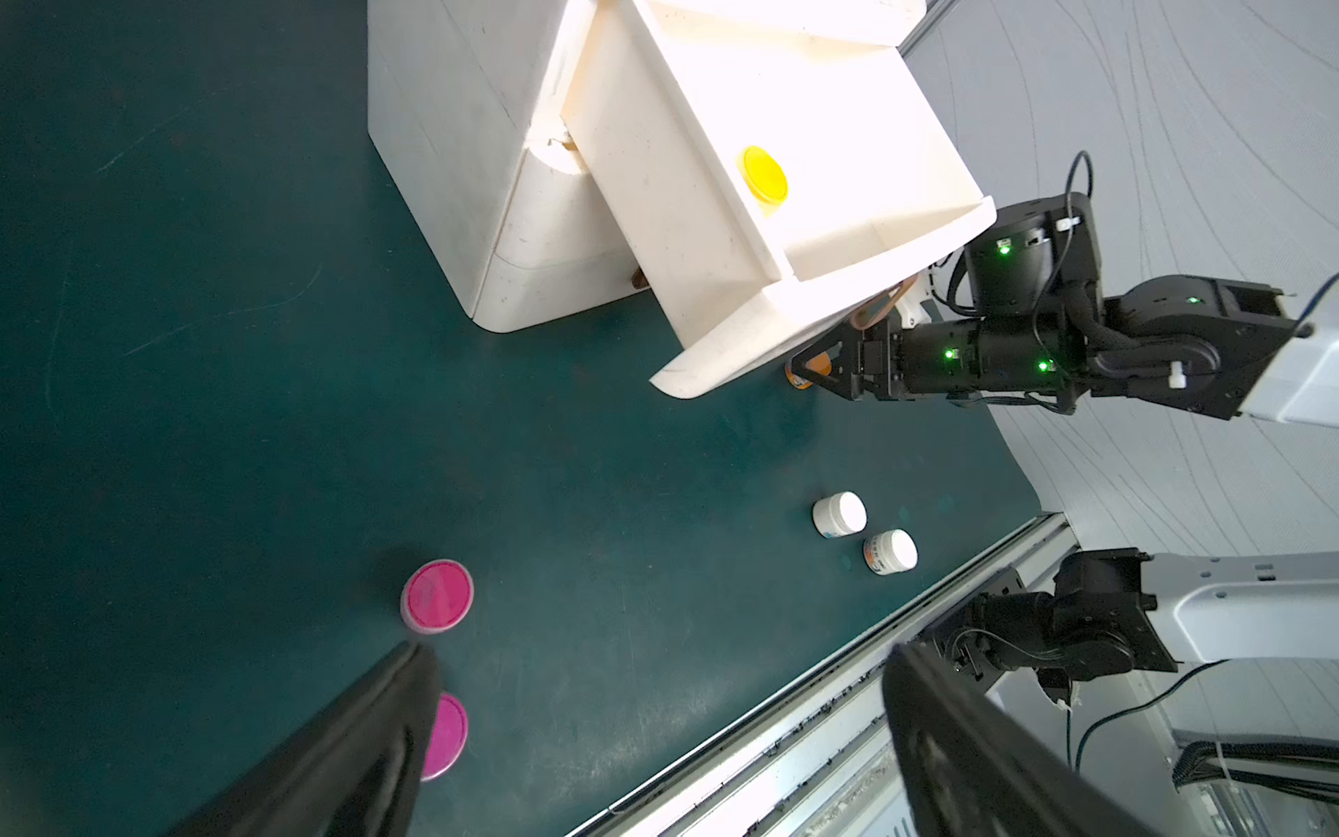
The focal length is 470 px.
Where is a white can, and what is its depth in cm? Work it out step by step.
Pixel: (839, 513)
Opposite edges: (815, 523), (864, 507)
Size in the image = √((864 - 815)² + (523 - 507)²) = 52 px
Real size ≈ 4.5 cm
Depth = focal length × real size / size in the image = 470 × 4.5 / 52 = 40.7 cm
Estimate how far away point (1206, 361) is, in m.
0.26
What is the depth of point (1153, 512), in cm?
59.4
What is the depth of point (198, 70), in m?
0.30
